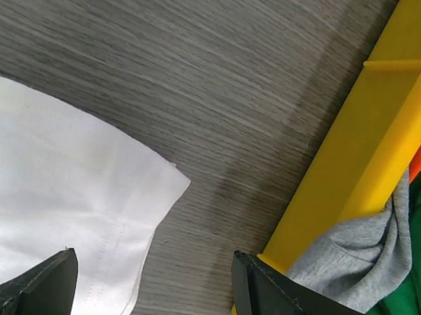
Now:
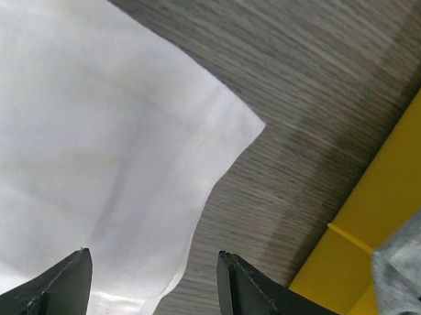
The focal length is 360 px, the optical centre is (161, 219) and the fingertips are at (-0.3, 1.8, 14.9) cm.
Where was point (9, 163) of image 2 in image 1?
out of view
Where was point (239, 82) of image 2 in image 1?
[171, 146]
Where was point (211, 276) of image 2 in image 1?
[162, 303]
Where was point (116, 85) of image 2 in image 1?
[67, 158]
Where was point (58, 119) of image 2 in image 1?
[21, 186]
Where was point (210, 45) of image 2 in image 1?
[144, 119]
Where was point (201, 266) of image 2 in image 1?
[152, 295]
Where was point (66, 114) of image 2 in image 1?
[28, 183]
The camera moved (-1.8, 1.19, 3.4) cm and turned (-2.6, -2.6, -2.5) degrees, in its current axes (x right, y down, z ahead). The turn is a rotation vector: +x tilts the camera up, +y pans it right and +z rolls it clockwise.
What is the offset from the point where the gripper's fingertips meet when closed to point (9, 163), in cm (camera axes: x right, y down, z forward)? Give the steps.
Match in image 1: out of view, so can't triangulate
Depth ≈ 14.0 cm
Right of the camera = (x − centre x) × depth ÷ focal length = (9 − 161) × 14.0 ÷ 360 = -5.9 cm
Down from the camera = (y − centre y) × depth ÷ focal length = (163 − 219) × 14.0 ÷ 360 = -2.2 cm
From the fingertips = (right, down, depth) − fingertips = (-5.9, -2.2, 14.0) − (-0.3, 1.8, 14.9) = (-5.6, -4.0, -0.9) cm
If I closed now, would that point be between the fingertips? no
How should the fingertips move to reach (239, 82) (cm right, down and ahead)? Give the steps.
Match in image 1: (171, 146)
Lens distortion: small
Without the rotation = (171, 146) rotated by (2.6, 2.6, 2.5) degrees = (191, 129)
Disparity in x = 191 − 239 = -48 px
Pixels from centre = 191 − 161 = 30 px
Depth = (focal length × move right − pixels from centre × move ahead) ÷ disparity = (360 × (-1.8) − 30 × 3.4) ÷ (-48) = (-648 − 102) ÷ (-48) = -750 ÷ (-48) = 15.6 cm
Right of the camera = (x − centre x) × depth ÷ focal length = (239 − 161) × 15.6 ÷ 360 = 3.4 cm
Down from the camera = (y − centre y) × depth ÷ focal length = (82 − 219) × 15.6 ÷ 360 = -5.9 cm
From the fingertips = (right, down, depth) − fingertips = (3.4, -5.9, 15.6) − (-0.3, 1.8, 14.9) = (3.7, -7.7, 0.7) cm
If I closed now, would that point be between the fingertips? no
